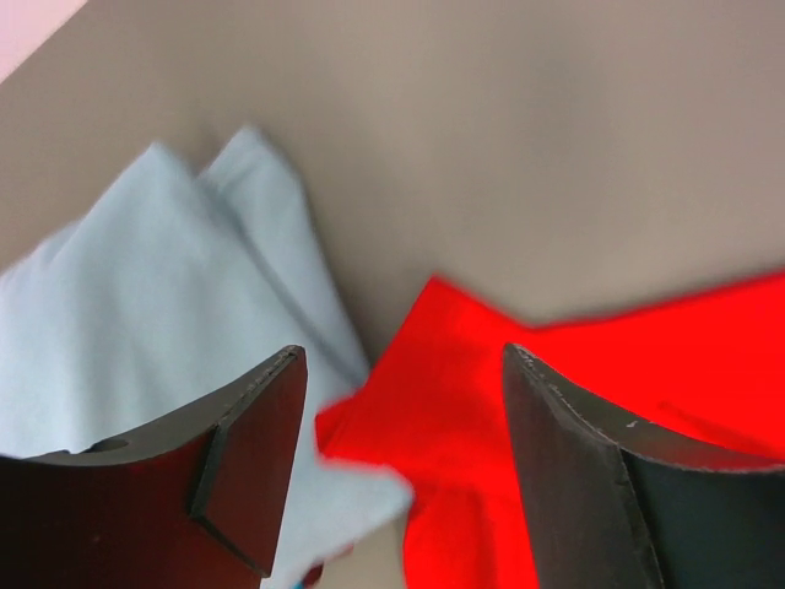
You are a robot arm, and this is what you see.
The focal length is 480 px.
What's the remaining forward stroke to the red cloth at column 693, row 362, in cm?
1.8
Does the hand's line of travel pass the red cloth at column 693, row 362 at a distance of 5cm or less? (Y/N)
N
